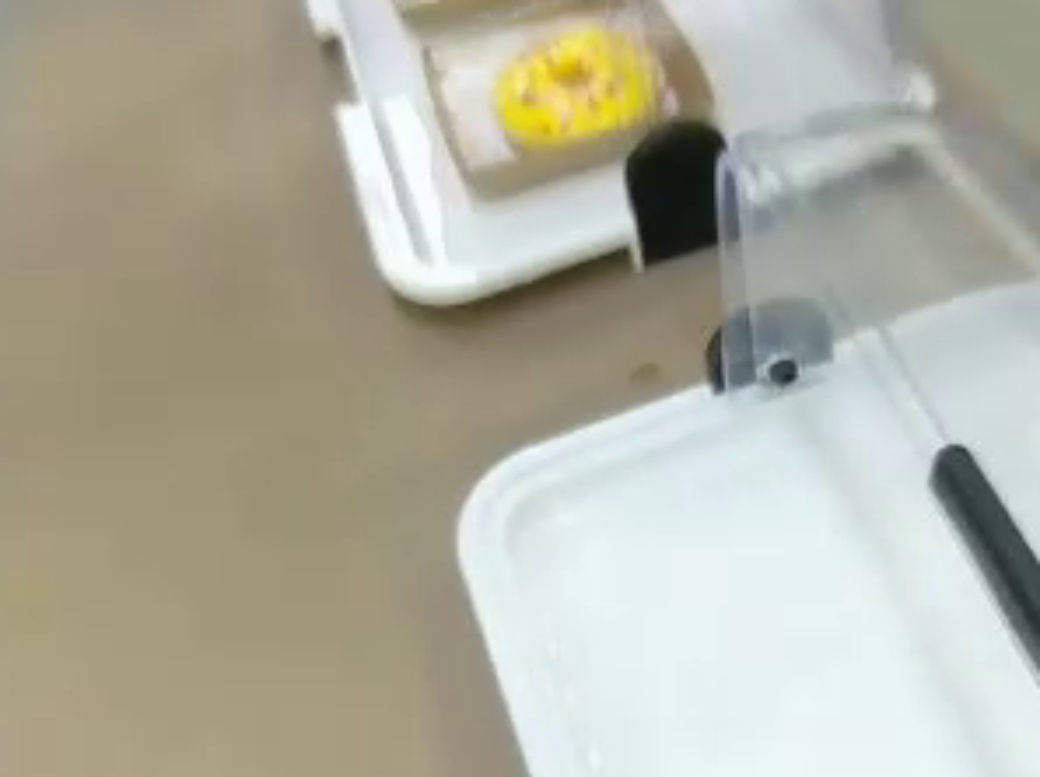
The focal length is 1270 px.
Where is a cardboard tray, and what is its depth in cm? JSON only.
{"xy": [456, 64], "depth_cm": 72.3}
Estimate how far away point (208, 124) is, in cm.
74.9
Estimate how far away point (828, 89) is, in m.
0.682
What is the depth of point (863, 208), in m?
0.387
